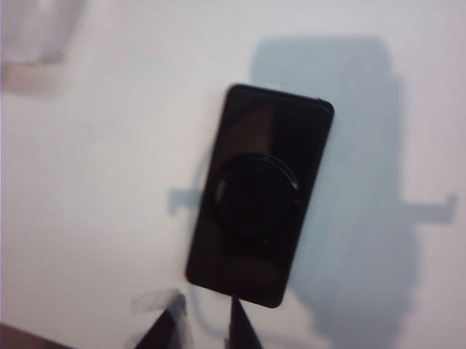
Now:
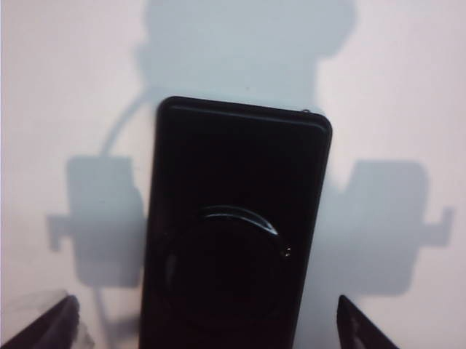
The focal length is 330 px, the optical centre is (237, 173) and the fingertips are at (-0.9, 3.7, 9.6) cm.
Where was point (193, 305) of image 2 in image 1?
[231, 217]
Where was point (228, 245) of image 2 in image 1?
[260, 179]
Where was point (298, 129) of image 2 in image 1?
[312, 109]
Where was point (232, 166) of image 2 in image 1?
[268, 129]
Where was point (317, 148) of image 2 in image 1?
[323, 122]
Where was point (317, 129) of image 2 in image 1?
[323, 110]
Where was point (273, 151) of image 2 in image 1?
[295, 122]
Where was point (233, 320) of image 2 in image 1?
[255, 231]
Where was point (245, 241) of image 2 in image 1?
[271, 178]
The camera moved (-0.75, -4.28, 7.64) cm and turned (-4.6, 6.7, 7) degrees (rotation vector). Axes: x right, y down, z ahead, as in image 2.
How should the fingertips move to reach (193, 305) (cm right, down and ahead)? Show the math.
In image 1: (231, 217)
Lens distortion: small
With the camera's turn undone = (231, 217) rotated by (4.6, -6.7, -7) degrees = (196, 193)
Shift in y = 193 - 305 = -112 px
Pixels from centre = 193 - 173 = 20 px
Depth = (focal length · move down - pixels from centre · move ahead) / shift = (330 · (-4.28) - 20 · 7.64) / (-112) = (-1412.4 - 152.8) / (-112) = -1565.2 / (-112) = 14.0 cm
Right of the camera = (x - centre x) · depth / focal length = (193 - 237) · 14.0 / 330 = -1.9 cm
Down from the camera = (y - centre y) · depth / focal length = (305 - 173) · 14.0 / 330 = 5.6 cm
From the fingertips = (right, down, depth) - fingertips = (-1.9, 5.6, 14.0) - (-0.9, 3.7, 9.6) = (-1.0, 1.9, 4.4) cm
Is that point where the fingertips would close? no
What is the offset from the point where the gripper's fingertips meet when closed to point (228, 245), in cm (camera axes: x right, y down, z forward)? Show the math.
In image 1: (260, 179)
Lens distortion: small
With the camera's turn undone = (260, 179) rotated by (4.6, -6.7, -7) degrees = (220, 152)
Shift in y = 152 - 245 = -93 px
Pixels from centre = 152 - 173 = -21 px
Depth = (focal length · move down - pixels from centre · move ahead) / shift = (330 · (-4.28) - (-21) · 7.64) / (-93) = (-1412.4 - (-160.44)) / (-93) = -1251.96 / (-93) = 13.5 cm
Right of the camera = (x - centre x) · depth / focal length = (228 - 237) · 13.5 / 330 = -0.4 cm
Down from the camera = (y - centre y) · depth / focal length = (245 - 173) · 13.5 / 330 = 2.9 cm
From the fingertips = (right, down, depth) - fingertips = (-0.4, 2.9, 13.5) - (-0.9, 3.7, 9.6) = (0.5, -0.8, 3.9) cm
Is that point where the fingertips would close? no
